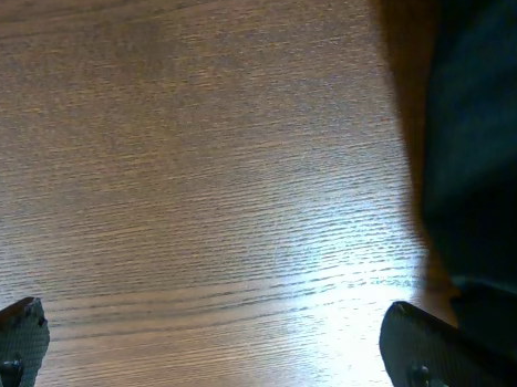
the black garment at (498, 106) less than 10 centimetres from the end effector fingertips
no
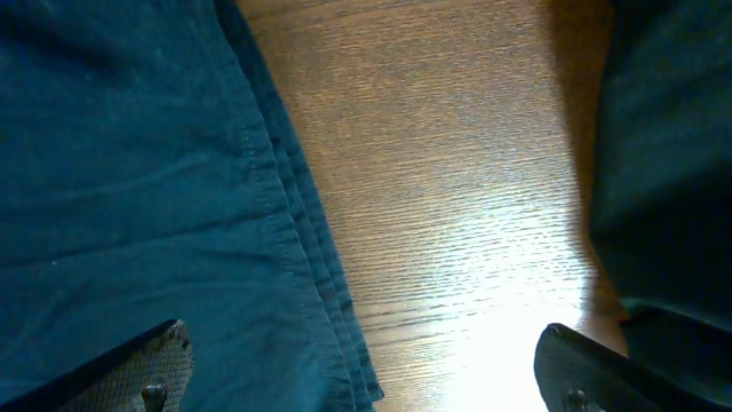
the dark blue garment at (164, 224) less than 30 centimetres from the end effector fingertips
yes
